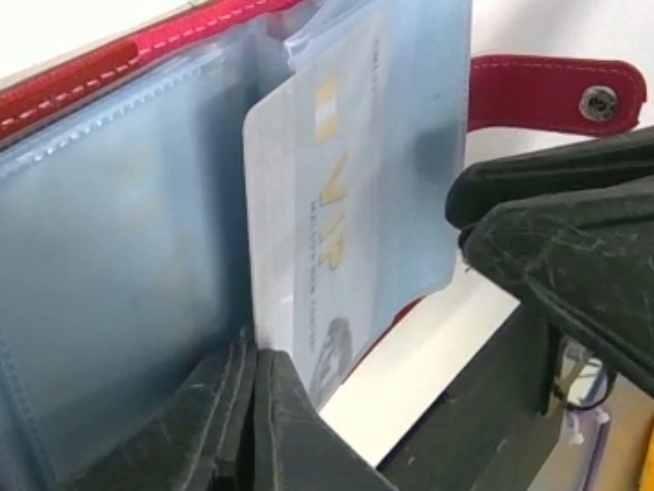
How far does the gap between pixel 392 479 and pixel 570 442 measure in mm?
248

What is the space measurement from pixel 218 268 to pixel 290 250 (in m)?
0.01

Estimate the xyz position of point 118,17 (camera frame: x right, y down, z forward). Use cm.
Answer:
(-3.1, -3.4, 11.8)

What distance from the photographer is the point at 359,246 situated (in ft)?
0.57

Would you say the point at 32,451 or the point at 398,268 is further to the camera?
the point at 398,268

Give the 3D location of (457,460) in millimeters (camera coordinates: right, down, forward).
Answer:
(51, 86, 316)

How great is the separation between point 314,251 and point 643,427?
67.8cm

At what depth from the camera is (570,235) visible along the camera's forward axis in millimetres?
150

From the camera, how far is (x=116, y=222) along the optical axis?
4.59 inches

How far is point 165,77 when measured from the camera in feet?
0.39

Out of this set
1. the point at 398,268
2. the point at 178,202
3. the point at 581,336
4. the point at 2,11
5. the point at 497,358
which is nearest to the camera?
the point at 2,11

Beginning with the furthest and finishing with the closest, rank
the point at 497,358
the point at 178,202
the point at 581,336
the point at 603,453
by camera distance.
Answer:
1. the point at 603,453
2. the point at 497,358
3. the point at 581,336
4. the point at 178,202

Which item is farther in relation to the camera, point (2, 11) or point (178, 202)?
point (178, 202)

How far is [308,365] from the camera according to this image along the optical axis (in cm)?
16.7

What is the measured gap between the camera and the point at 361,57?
153mm

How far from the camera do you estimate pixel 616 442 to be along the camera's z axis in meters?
0.63

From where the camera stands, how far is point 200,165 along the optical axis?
12.8 centimetres

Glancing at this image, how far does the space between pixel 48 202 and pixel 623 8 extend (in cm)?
28.2

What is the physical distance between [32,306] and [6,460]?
0.076 feet

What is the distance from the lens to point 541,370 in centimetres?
37.7

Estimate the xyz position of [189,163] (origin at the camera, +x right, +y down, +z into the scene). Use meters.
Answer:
(-0.022, -0.013, 0.126)

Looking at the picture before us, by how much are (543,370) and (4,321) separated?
0.31 m

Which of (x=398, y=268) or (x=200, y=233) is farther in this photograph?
(x=398, y=268)
